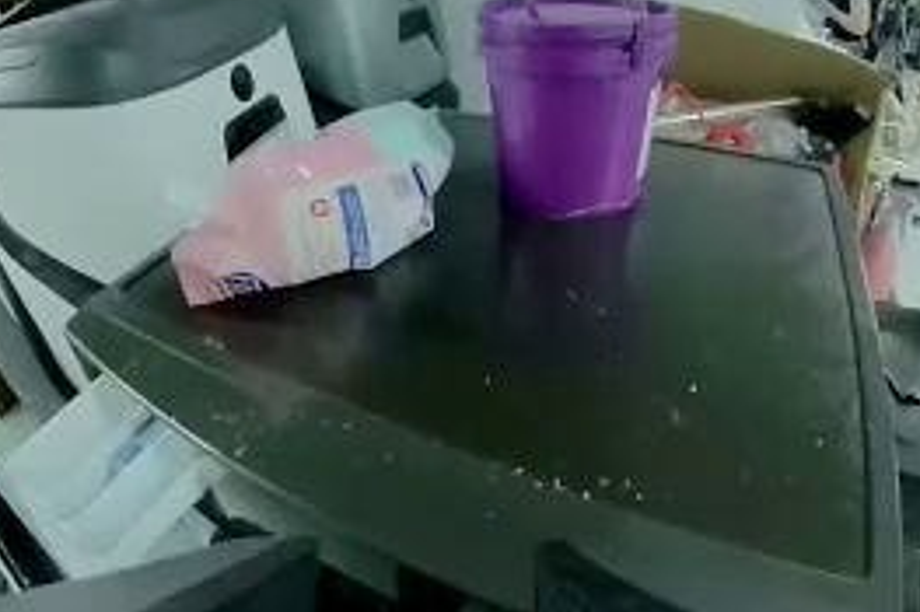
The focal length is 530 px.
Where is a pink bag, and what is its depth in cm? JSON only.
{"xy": [309, 201], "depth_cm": 36.6}
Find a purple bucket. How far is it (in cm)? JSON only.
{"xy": [575, 96], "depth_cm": 38.1}
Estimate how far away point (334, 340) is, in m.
0.357
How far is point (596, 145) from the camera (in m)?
0.408
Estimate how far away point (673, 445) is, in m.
0.263
